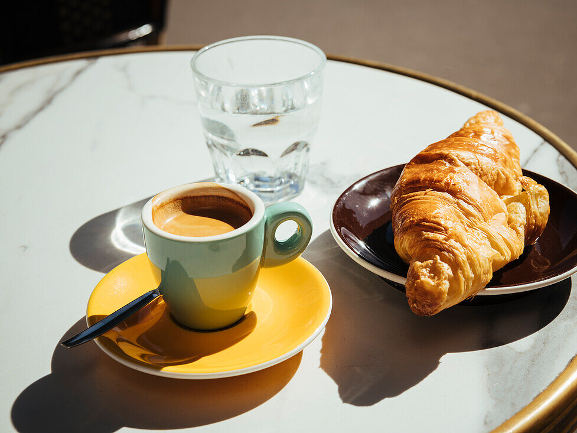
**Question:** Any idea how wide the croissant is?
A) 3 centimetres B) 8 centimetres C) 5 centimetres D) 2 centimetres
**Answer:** B

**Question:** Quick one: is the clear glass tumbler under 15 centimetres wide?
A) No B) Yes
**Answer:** B

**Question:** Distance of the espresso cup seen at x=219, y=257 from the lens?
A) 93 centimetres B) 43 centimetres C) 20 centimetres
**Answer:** B

